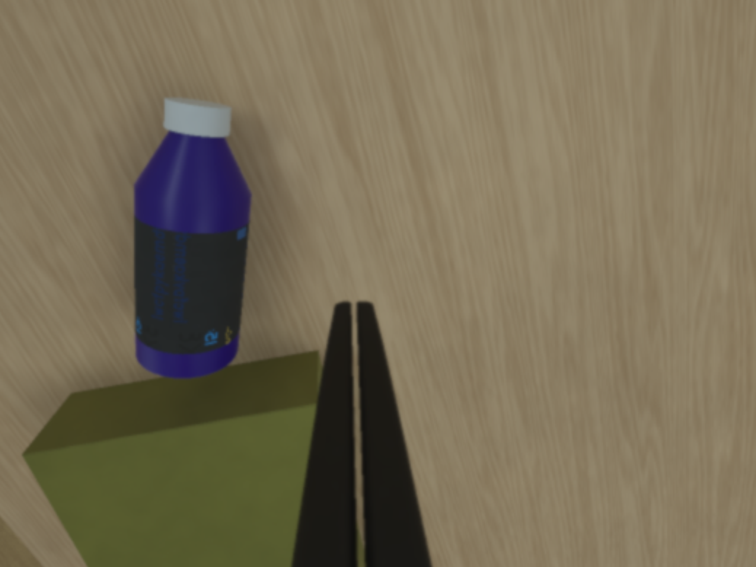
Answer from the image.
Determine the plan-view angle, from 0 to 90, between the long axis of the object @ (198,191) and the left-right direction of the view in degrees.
79

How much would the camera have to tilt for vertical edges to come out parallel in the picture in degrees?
63

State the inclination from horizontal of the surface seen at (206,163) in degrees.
40

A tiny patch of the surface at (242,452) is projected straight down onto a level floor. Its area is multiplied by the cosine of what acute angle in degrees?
0

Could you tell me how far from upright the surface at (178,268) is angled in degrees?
88

